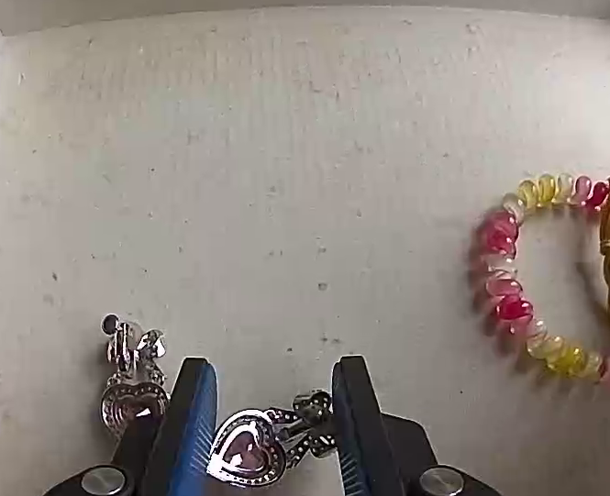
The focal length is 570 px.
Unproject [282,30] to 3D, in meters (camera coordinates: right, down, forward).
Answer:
(-0.007, -0.074, 0.184)

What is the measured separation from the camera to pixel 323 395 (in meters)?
0.134

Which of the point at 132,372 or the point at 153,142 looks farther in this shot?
the point at 153,142

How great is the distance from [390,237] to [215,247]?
0.048 m

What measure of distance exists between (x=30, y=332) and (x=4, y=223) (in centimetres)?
3.7

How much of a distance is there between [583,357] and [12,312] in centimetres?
15.8

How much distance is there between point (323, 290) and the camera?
14.9cm

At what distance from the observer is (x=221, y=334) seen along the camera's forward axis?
0.143m

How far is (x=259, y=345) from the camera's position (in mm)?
143

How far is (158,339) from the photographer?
14.0 cm

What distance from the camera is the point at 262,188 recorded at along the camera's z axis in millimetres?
160

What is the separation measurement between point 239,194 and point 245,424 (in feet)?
0.211

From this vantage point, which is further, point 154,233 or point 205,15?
point 205,15

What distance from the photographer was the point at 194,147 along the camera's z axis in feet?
0.541

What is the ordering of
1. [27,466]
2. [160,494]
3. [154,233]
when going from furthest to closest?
1. [154,233]
2. [27,466]
3. [160,494]

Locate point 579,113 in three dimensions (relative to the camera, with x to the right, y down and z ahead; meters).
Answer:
(0.096, -0.046, 0.177)

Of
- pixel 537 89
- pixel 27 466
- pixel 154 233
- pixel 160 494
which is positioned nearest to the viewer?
pixel 160 494

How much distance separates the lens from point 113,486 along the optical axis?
0.074 meters

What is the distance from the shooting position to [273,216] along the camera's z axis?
6.17 inches

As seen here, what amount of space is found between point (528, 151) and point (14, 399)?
169 millimetres

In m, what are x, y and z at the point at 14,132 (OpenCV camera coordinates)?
(-0.095, -0.038, 0.166)

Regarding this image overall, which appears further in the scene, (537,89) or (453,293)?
(537,89)
